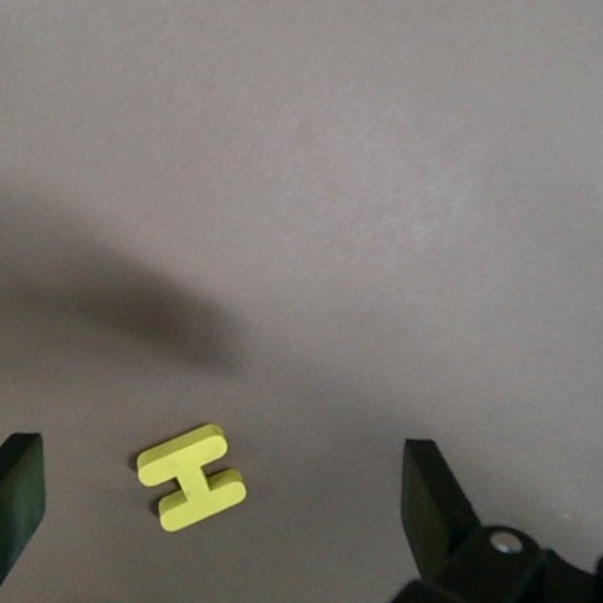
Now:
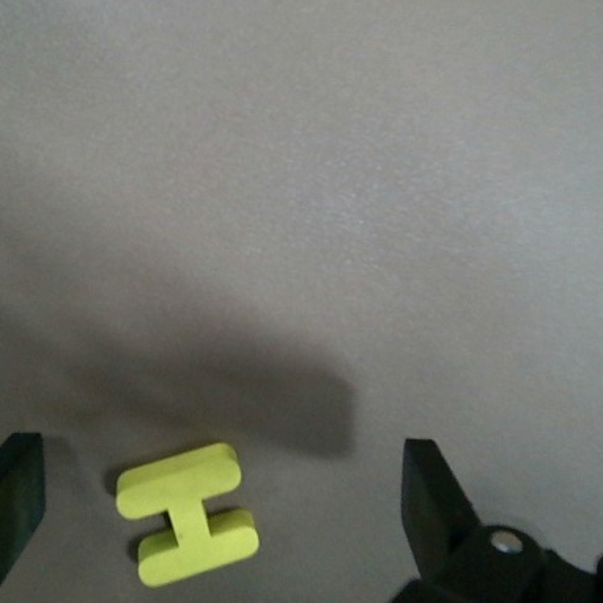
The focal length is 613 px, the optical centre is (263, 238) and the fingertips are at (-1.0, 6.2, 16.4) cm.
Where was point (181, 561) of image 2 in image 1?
[191, 511]
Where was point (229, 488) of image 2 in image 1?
[219, 456]
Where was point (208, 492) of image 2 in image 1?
[204, 460]
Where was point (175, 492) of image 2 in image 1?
[180, 463]
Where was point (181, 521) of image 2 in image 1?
[187, 483]
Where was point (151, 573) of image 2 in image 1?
[170, 522]
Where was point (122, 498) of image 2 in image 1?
[141, 472]
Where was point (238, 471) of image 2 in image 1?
[225, 444]
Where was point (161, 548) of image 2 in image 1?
[175, 504]
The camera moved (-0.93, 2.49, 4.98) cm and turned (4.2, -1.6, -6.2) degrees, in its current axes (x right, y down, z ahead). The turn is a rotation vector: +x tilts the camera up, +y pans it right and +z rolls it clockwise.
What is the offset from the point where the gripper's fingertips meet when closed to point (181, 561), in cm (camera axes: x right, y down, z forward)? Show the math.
In image 1: (191, 511)
Lens distortion: small
Corrected for the turn = (191, 511) rotated by (-4.2, 1.6, 6.2) degrees = (174, 557)
Parallax in x = 174 − 181 = -7 px, too small to triangulate
Depth by eye ≈ 15.5 cm
Right of the camera = (x − centre x) × depth ÷ focal length = (181 − 263) × 15.5 ÷ 613 = -2.1 cm
Down from the camera = (y − centre y) × depth ÷ focal length = (561 − 238) × 15.5 ÷ 613 = 8.2 cm
From the fingertips = (right, down, depth) − fingertips = (-2.1, 8.2, 15.5) − (-1.0, 6.2, 16.4) = (-1.1, 2.0, -0.9) cm
Between the fingers? no
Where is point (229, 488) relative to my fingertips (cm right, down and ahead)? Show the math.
In image 1: (219, 456)
Lens distortion: small
Corrected for the turn = (219, 456) rotated by (-4.2, 1.6, 6.2) degrees = (209, 502)
Parallax in x = 209 − 229 = -20 px
Pixels from centre = 209 − 263 = -54 px
Depth = (focal length × move right − pixels from centre × move ahead) ÷ parallax = (613 × (-0.93) − (-54) × 4.98) ÷ (-20) = (-570.09 − (-268.92)) ÷ (-20) = -301.17 ÷ (-20) = 15.1 cm
Right of the camera = (x − centre x) × depth ÷ focal length = (229 − 263) × 15.1 ÷ 613 = -0.8 cm
Down from the camera = (y − centre y) × depth ÷ focal length = (488 − 238) × 15.1 ÷ 613 = 6.2 cm
From the fingertips = (right, down, depth) − fingertips = (-0.8, 6.2, 15.1) − (-1.0, 6.2, 16.4) = (0.2, 0.0, -1.3) cm
Between the fingers? yes
